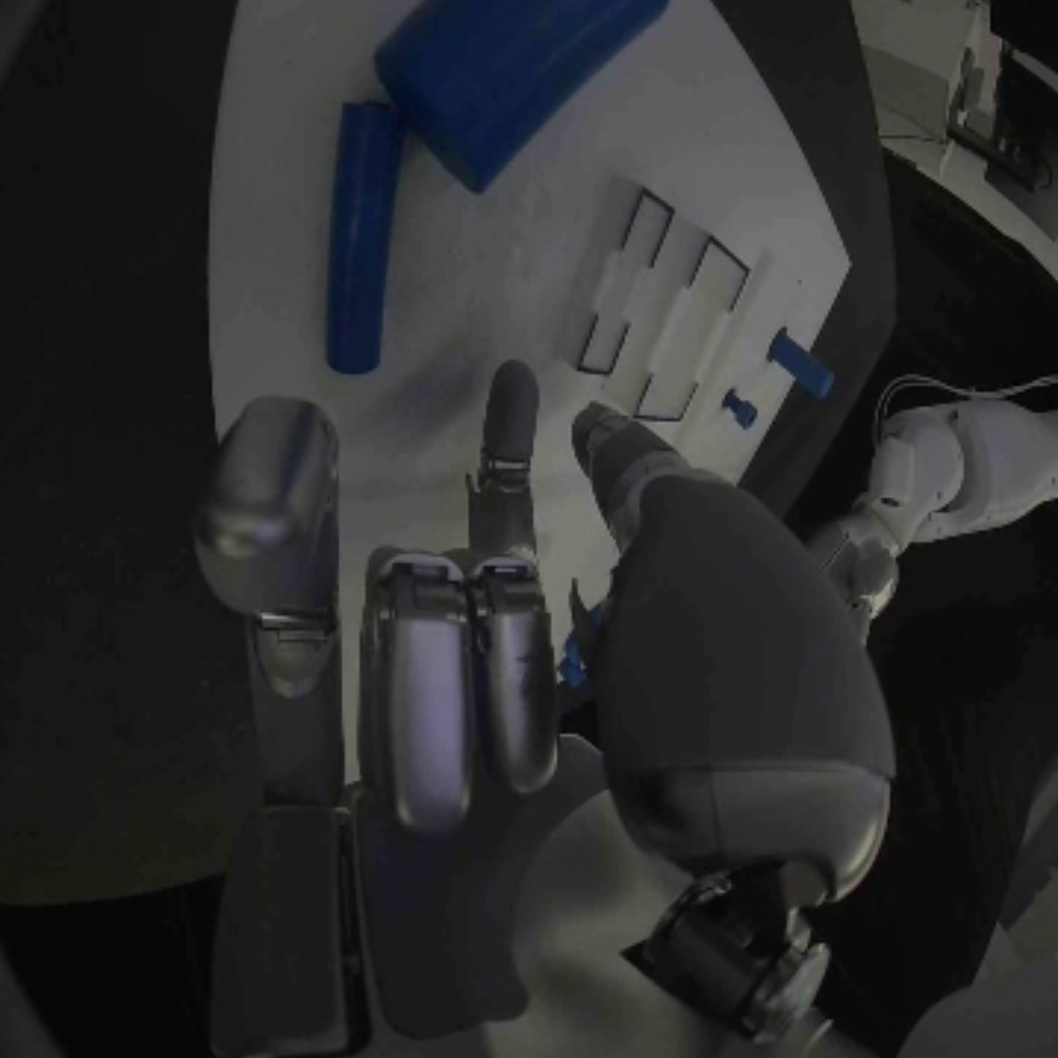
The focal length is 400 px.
Whats the length of the blue cylinder located at [369, 142]
Reply in plain English. -> close to 0.051 m
How far away does the blue cylinder located at [369, 142] sit from the point where this was shot? Reply in plain English. -> I'd say 0.062 m.
